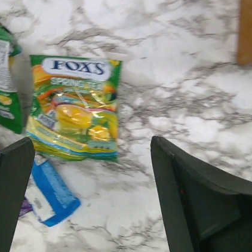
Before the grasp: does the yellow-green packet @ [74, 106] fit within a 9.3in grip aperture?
yes
